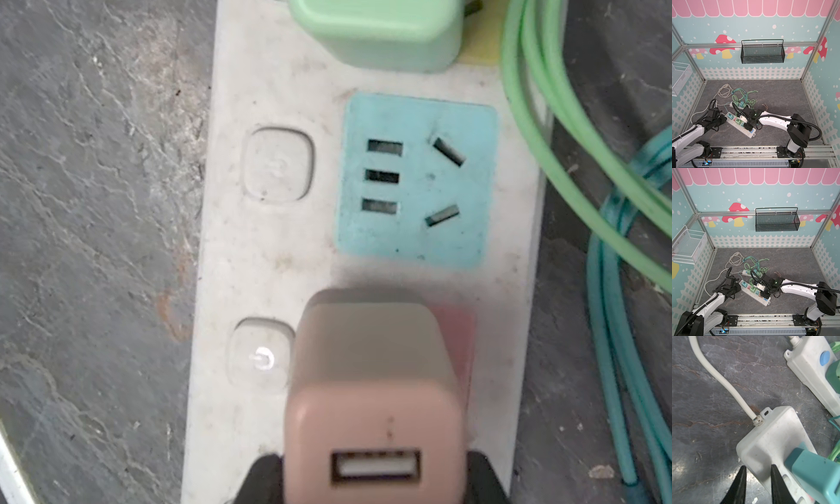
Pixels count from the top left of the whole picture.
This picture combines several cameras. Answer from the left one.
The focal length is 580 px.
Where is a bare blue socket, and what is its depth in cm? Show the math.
Location: (418, 183)
Edge pixels: (408, 262), (424, 98)
Size in the image = √((424 − 408)² + (262 − 98)²) = 165 px
Physical size ≈ 3.5 cm
Distance = focal length × physical size ÷ size in the image = 580 × 3.5 ÷ 165 = 12.3 cm
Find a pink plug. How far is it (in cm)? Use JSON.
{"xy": [373, 388], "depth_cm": 8.0}
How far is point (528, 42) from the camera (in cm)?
12.1
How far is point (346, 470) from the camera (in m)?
0.08
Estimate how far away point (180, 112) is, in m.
0.17
